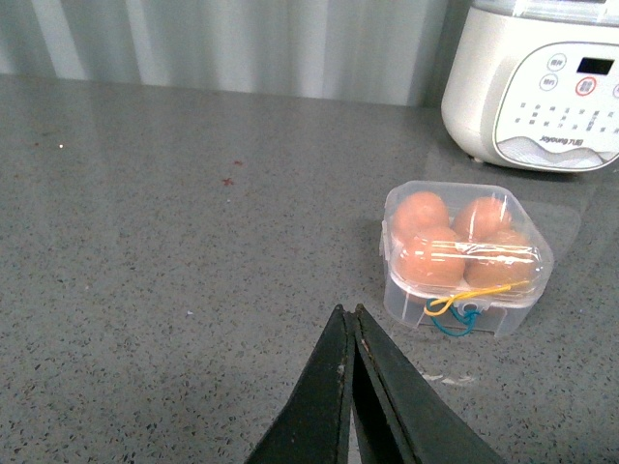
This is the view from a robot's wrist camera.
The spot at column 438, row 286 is 0.038 m above the work surface.
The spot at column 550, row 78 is 0.117 m above the work surface.
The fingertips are 0.116 m off the work surface.
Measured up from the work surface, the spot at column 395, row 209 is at 0.050 m.
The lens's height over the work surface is 0.191 m.
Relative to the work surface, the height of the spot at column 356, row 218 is 0.000 m.
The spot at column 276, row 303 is 0.000 m above the work surface.
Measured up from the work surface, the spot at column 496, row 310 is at 0.023 m.
